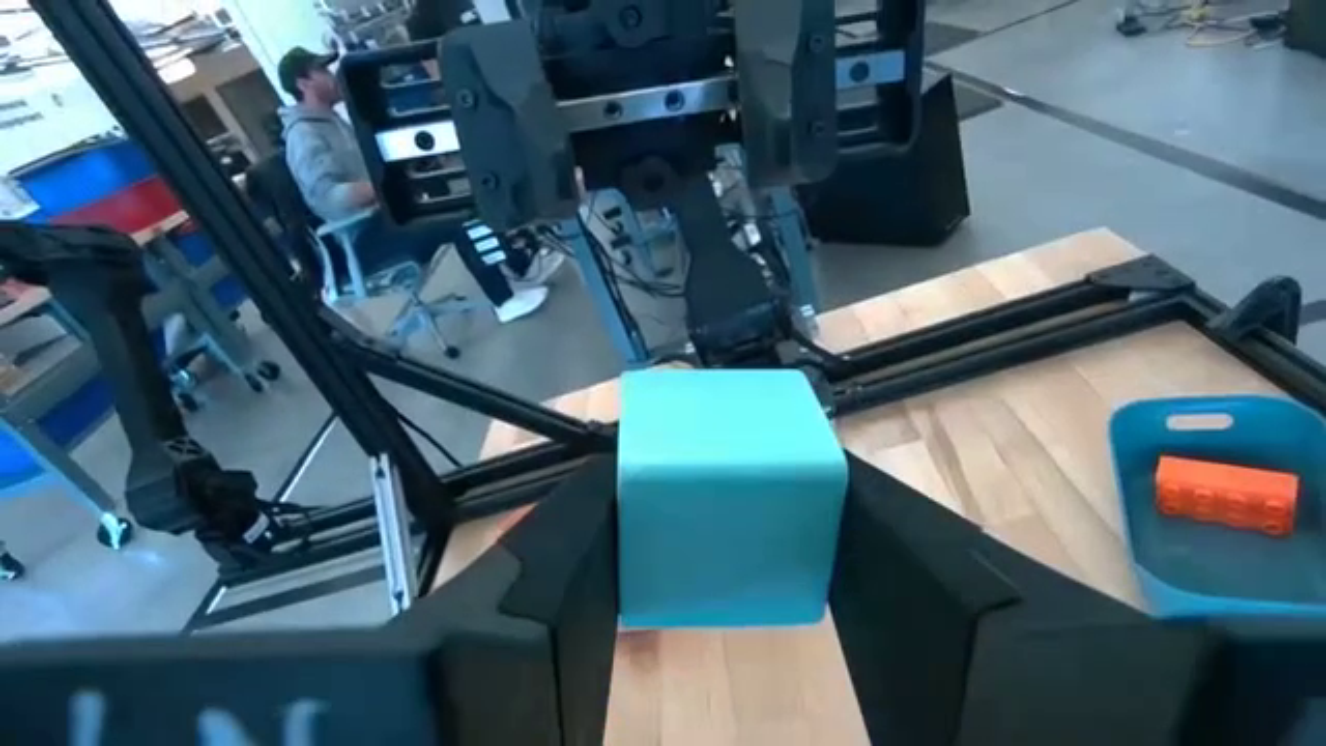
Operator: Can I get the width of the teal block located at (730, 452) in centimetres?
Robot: 3.0 centimeters
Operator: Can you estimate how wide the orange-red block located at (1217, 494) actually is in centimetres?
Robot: 3.7 centimeters
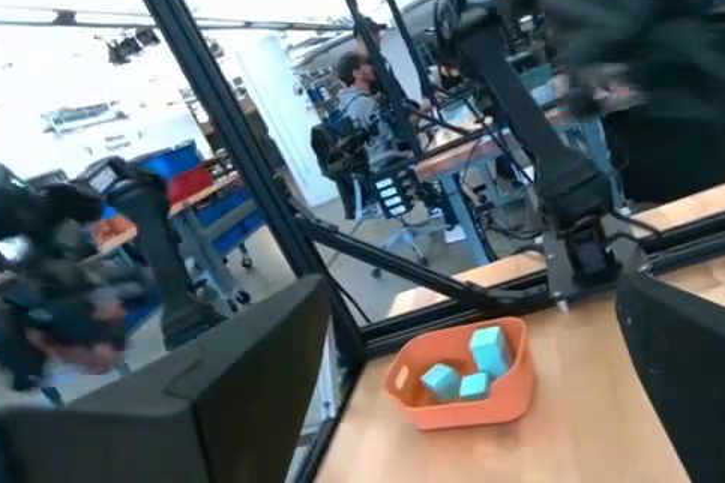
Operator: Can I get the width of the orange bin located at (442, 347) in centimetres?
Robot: 10.8 centimeters
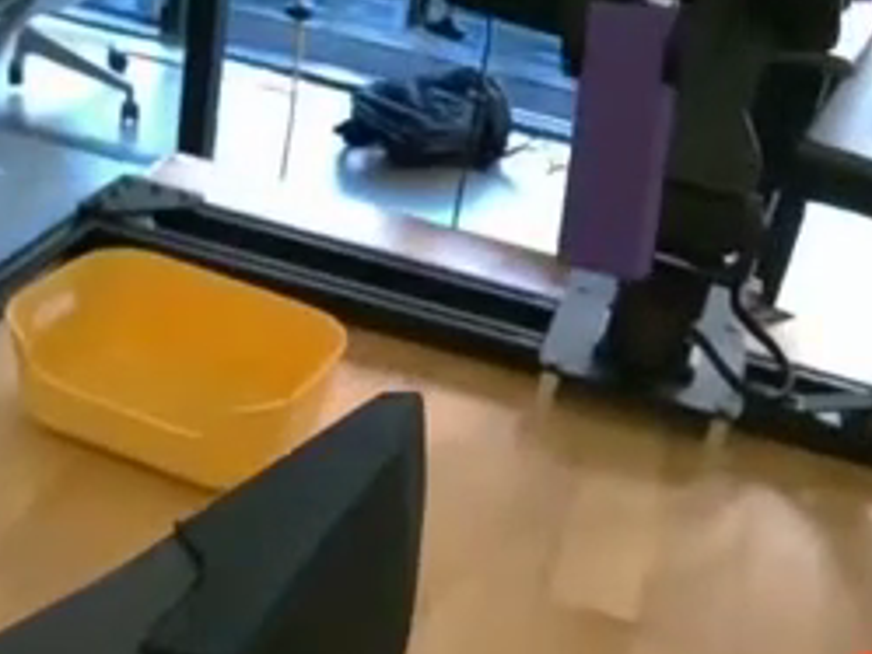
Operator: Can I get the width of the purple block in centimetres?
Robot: 3.2 centimeters
